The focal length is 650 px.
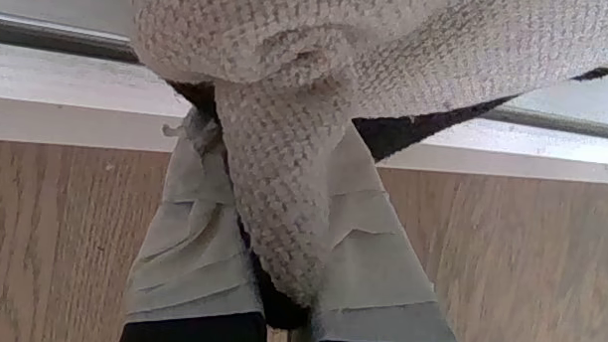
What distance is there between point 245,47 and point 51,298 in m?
0.234

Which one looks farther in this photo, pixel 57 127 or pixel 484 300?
pixel 484 300

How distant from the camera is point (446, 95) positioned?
131mm

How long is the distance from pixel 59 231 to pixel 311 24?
0.224 m

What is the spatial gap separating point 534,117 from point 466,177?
0.097m

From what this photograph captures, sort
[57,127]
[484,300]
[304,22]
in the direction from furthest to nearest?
[484,300] > [57,127] > [304,22]

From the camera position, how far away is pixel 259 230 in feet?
0.339

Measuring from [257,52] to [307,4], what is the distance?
0.035 ft

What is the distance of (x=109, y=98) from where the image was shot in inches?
8.69

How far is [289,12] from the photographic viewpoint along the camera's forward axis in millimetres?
100

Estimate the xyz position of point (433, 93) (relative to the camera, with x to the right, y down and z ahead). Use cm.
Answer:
(2.4, -1.5, 12.9)

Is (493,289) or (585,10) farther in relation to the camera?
(493,289)

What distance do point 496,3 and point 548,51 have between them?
0.060ft

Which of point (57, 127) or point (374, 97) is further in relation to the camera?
point (57, 127)

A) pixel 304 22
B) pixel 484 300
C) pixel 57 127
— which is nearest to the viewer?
pixel 304 22

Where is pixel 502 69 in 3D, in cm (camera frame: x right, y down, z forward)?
(3.7, -2.0, 13.2)

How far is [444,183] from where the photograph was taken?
1.558ft

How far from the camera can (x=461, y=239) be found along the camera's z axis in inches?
20.00

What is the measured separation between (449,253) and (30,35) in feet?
1.232

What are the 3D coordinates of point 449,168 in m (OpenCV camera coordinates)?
(0.074, -0.002, 0.358)

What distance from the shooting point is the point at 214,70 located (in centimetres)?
10.7

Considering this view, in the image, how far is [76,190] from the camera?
0.948 feet

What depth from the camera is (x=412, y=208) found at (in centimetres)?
45.9
